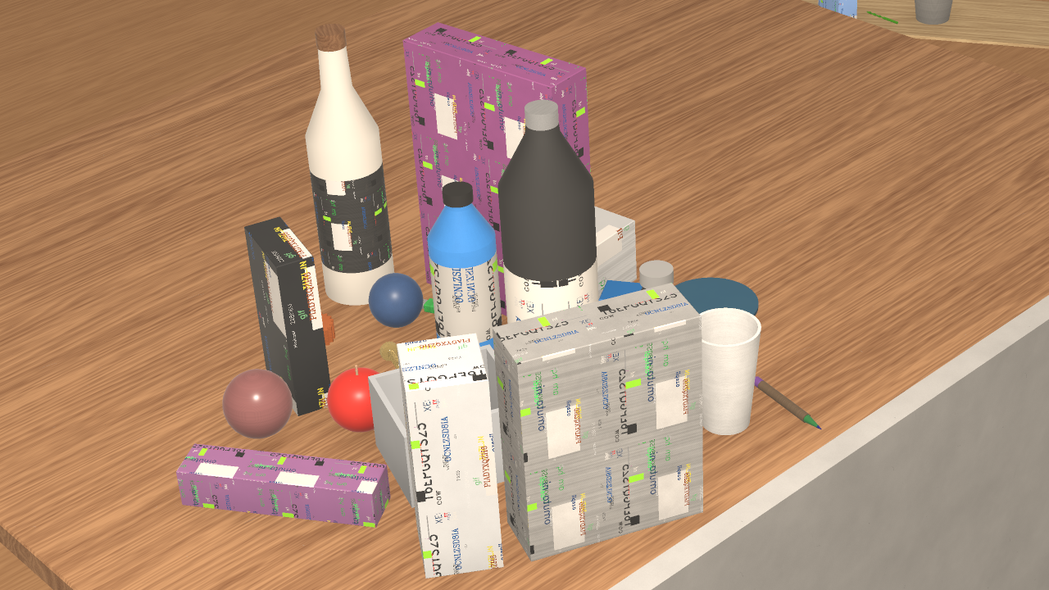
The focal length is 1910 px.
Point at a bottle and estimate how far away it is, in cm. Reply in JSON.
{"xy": [347, 179], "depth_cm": 195.1}
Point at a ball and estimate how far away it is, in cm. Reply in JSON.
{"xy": [396, 300], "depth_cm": 195.4}
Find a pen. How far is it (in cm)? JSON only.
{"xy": [784, 401], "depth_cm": 182.5}
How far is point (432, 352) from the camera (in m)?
1.588
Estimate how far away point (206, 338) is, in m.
1.993
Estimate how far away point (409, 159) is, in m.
2.307
